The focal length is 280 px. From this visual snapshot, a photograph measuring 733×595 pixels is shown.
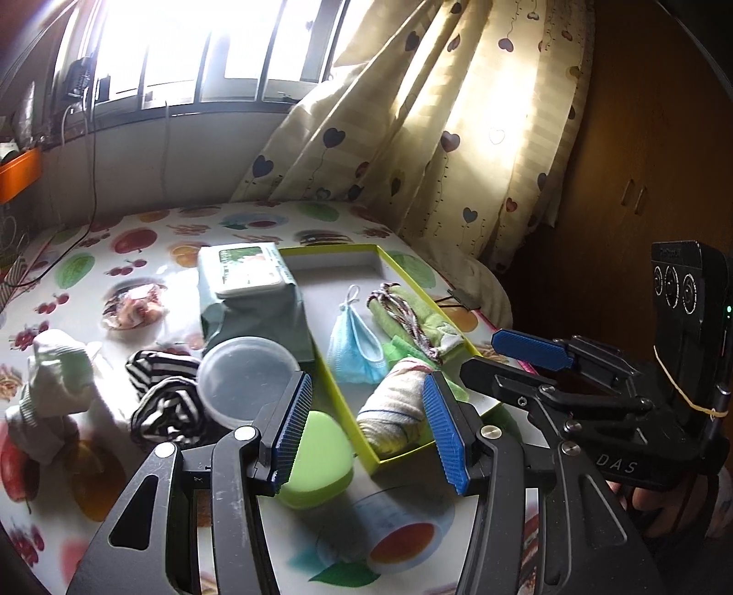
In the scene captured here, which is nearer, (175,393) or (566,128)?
(175,393)

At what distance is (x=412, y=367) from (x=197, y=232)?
0.409 m

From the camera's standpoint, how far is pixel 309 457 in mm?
137

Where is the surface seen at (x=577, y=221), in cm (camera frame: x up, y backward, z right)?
(29.5, -73.3, 73.3)

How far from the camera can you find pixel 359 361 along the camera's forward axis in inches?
9.54

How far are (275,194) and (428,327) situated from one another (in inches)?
18.25

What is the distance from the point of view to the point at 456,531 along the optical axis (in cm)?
15.7

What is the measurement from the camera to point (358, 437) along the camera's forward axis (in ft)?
0.614

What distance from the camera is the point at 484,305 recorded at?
0.645 meters

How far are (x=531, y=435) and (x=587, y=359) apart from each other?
14.3 centimetres

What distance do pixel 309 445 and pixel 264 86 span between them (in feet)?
2.141

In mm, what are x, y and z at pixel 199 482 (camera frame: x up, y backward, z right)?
(-52, -61, -49)

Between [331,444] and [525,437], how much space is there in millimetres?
213

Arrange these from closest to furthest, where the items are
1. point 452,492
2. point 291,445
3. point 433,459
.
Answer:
point 291,445 < point 452,492 < point 433,459

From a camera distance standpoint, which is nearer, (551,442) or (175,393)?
(551,442)

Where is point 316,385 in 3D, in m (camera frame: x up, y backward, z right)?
(-0.069, -0.241, -0.043)

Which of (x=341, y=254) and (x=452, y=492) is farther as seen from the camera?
(x=341, y=254)

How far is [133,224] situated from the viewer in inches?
15.15

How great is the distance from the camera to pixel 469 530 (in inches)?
6.21

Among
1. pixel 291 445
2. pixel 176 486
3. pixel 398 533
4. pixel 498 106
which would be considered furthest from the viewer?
pixel 498 106

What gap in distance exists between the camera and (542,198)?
30.44 inches

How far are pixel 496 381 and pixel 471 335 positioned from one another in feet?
0.774

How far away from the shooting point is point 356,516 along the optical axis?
0.525 feet
